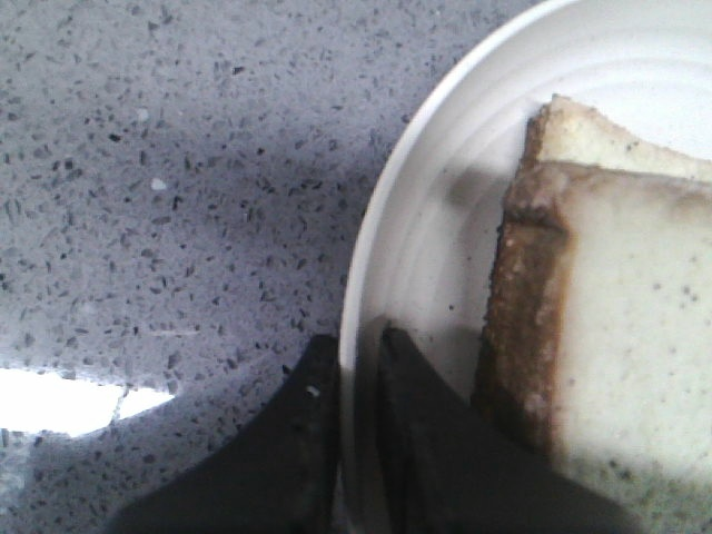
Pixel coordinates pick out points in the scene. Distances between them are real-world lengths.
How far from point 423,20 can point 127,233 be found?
0.309ft

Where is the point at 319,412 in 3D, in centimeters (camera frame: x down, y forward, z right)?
(2.6, 8.5, -0.6)

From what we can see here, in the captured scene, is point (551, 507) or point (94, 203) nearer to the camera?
point (551, 507)

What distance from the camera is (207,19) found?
0.138 metres

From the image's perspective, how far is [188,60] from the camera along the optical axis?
136mm

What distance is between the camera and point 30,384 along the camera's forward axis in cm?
12.1

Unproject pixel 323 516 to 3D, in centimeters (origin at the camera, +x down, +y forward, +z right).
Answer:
(3.8, 7.6, -0.5)

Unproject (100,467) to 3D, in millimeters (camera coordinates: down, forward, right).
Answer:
(50, 122, -57)

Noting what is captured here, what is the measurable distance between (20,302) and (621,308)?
0.408 feet

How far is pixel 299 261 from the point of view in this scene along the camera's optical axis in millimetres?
135

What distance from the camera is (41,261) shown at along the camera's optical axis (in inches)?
4.90

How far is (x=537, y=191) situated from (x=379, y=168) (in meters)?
0.048

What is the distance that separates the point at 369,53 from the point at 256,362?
0.084m

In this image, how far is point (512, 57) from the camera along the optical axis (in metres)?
0.128

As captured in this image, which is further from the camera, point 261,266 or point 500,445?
point 261,266

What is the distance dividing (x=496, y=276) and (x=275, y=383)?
5.8 cm

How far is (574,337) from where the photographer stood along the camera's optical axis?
97 mm

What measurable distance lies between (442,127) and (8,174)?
10.0 centimetres

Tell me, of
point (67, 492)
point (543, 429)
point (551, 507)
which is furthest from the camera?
point (67, 492)

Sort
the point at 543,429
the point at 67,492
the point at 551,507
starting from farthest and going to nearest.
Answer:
the point at 67,492, the point at 543,429, the point at 551,507

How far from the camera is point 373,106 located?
143 mm

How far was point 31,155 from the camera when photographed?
12.7cm

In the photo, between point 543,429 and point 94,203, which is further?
point 94,203
